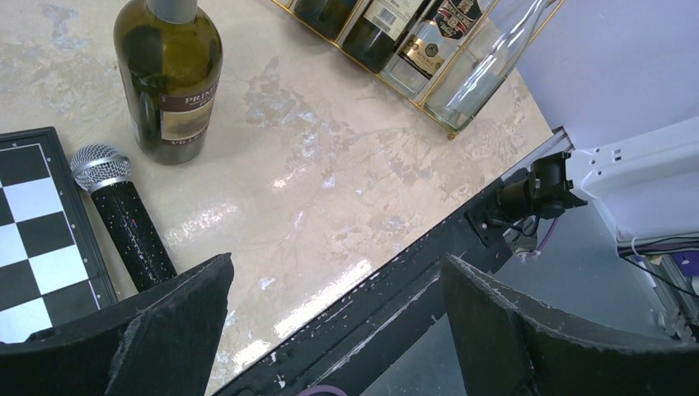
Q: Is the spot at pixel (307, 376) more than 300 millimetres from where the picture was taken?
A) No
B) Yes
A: B
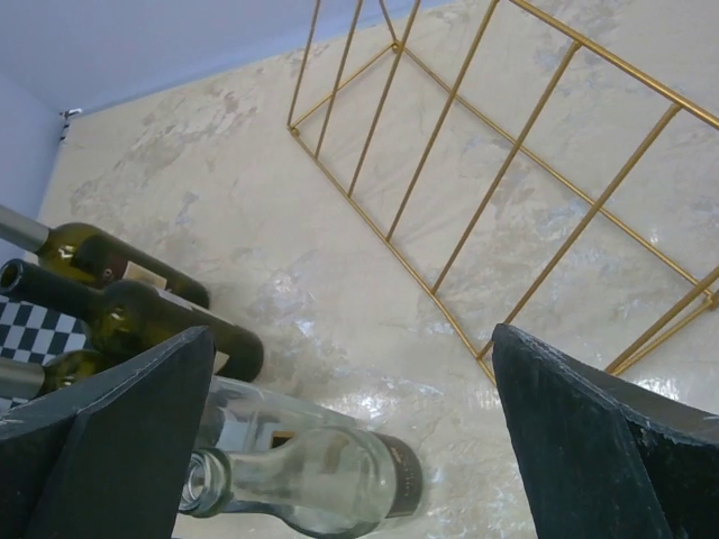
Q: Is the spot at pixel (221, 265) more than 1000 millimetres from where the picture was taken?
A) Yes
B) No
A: B
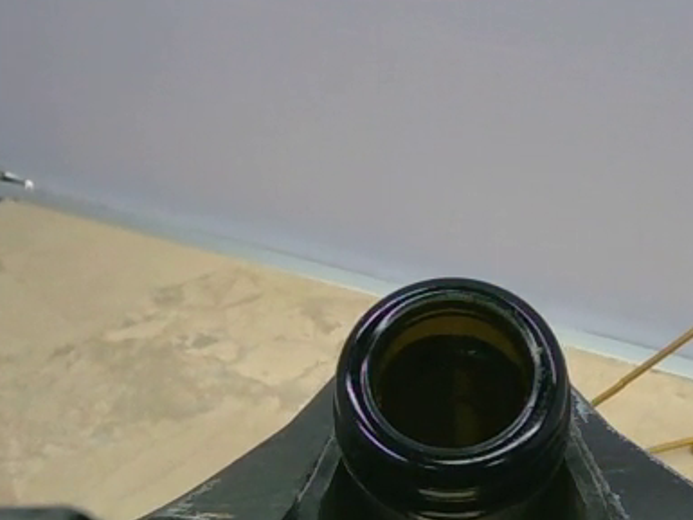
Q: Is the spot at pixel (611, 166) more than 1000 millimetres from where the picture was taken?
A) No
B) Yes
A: A
